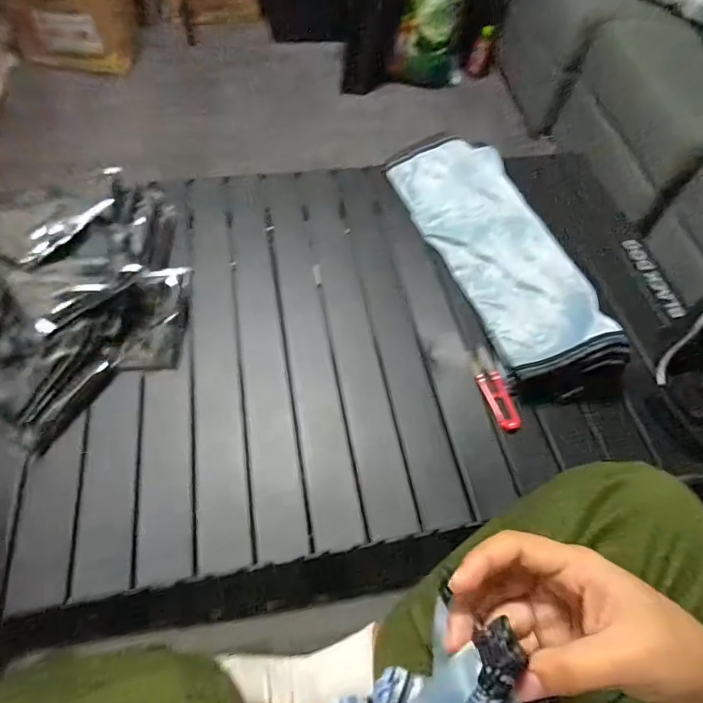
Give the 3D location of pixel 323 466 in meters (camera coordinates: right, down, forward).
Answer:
(-0.031, 0.128, 0.515)

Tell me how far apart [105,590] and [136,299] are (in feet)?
1.072

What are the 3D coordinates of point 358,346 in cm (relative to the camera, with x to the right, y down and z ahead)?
(0.9, -0.7, 59.9)

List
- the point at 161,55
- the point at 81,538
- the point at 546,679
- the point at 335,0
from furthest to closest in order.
the point at 161,55 → the point at 335,0 → the point at 81,538 → the point at 546,679

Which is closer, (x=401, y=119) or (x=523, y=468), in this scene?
(x=523, y=468)

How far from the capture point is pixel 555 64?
57.37 inches

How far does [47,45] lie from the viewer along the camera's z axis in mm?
1512

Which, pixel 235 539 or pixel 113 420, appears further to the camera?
pixel 113 420

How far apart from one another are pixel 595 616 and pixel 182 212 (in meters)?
0.698

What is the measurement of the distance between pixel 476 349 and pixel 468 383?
0.163 ft

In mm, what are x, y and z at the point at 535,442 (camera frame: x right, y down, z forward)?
(220, 108, 550)

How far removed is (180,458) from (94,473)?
9.0 cm

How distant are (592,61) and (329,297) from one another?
1.229 metres

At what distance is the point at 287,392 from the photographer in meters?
0.560

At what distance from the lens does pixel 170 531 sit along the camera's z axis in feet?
1.552

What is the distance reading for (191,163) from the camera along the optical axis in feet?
6.170

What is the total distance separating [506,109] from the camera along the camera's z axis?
1559 millimetres

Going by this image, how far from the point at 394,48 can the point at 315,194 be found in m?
1.189

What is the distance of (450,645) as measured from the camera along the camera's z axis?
0.222 meters

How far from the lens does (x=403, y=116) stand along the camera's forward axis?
5.633 ft

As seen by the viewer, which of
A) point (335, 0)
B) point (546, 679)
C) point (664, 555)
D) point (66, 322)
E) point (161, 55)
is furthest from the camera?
point (161, 55)

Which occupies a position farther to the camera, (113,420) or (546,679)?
(113,420)

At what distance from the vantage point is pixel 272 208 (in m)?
0.723
